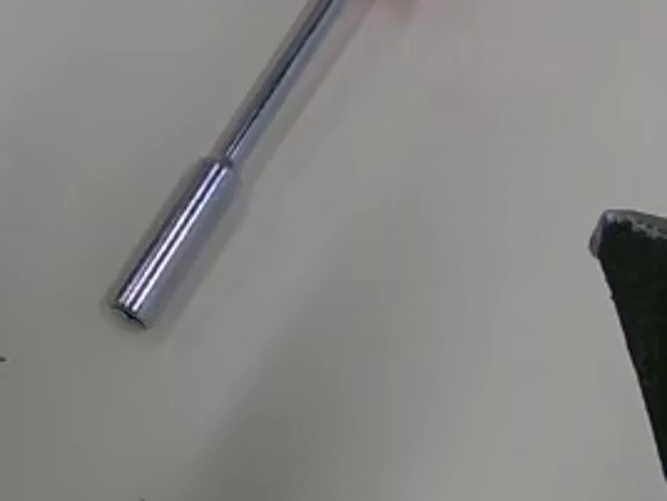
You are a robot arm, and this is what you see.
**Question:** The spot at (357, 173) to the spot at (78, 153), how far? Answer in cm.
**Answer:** 5.3cm.

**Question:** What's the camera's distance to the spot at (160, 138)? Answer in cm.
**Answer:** 18.0cm.

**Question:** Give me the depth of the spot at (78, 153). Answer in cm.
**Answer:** 17.6cm.

